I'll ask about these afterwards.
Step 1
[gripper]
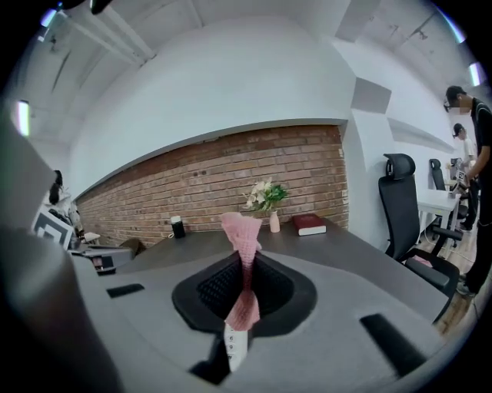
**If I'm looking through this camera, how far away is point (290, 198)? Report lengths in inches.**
~30.5 inches

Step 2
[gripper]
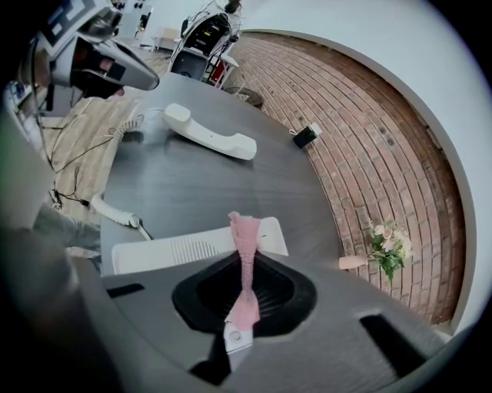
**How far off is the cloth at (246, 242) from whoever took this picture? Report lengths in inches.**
~3.9 inches

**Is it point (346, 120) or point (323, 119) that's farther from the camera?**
point (323, 119)

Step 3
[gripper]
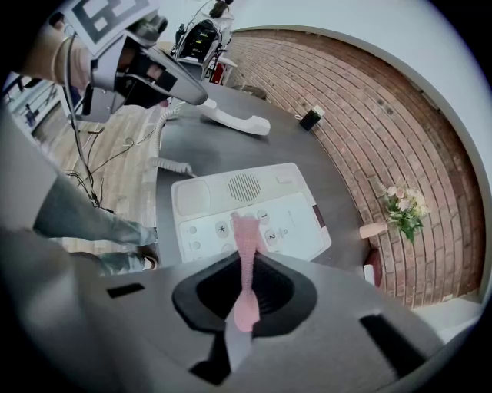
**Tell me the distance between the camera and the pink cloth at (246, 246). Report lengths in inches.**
~3.8 inches

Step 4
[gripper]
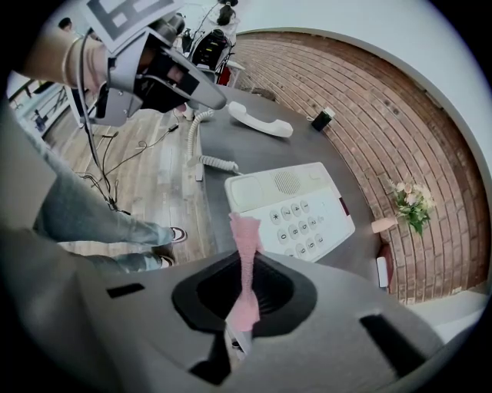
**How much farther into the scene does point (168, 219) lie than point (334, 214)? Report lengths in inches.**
~22.6 inches

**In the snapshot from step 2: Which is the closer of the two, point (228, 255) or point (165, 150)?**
point (228, 255)

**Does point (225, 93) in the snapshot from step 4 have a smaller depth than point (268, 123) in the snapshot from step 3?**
no

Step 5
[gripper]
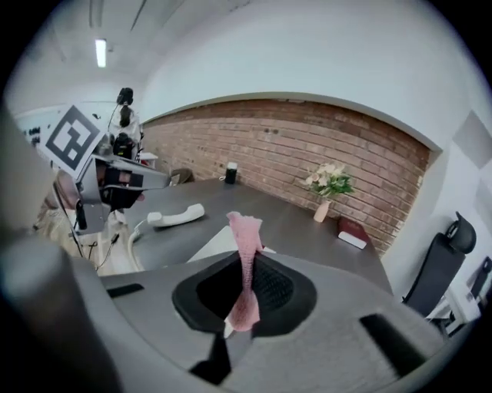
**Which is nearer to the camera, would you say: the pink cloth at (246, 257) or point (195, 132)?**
the pink cloth at (246, 257)

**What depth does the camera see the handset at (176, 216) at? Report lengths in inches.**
~15.0 inches

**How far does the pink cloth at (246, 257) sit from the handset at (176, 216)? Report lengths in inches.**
~15.4 inches

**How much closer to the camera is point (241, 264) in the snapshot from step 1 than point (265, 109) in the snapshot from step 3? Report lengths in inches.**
15.2 inches

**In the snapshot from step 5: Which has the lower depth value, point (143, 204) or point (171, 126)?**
point (143, 204)

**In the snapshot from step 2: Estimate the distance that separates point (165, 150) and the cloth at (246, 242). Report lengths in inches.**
~7.9 inches

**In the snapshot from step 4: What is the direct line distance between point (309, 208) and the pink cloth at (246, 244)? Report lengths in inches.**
~5.0 inches

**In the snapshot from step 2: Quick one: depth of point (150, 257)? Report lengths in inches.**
~3.5 inches

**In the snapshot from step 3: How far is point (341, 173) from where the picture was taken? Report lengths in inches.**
~22.4 inches

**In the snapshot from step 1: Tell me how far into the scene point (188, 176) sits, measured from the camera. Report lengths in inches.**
~32.8 inches

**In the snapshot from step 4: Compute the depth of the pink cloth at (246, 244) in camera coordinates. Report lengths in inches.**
~3.9 inches

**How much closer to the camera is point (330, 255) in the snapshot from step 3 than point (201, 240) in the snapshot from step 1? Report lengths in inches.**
17.0 inches

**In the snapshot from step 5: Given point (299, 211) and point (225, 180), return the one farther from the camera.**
point (225, 180)

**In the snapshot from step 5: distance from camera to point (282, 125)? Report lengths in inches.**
~28.0 inches

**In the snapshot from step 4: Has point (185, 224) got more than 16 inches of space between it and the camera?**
yes

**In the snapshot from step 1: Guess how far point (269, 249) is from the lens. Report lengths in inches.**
~19.8 inches

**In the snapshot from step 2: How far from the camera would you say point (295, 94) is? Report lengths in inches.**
~28.3 inches

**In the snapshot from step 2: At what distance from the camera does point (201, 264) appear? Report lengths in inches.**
~2.9 inches

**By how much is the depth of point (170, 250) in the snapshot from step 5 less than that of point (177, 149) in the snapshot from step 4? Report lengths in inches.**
30.4 inches

